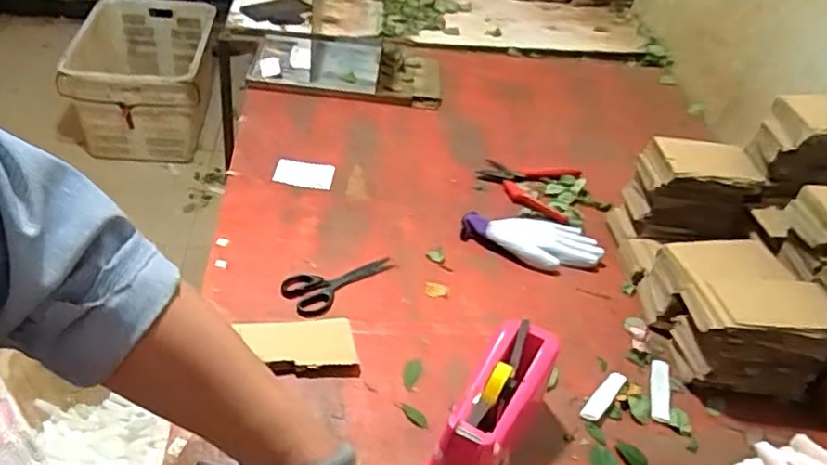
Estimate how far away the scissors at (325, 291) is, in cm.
90.9
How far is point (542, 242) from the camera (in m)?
0.95
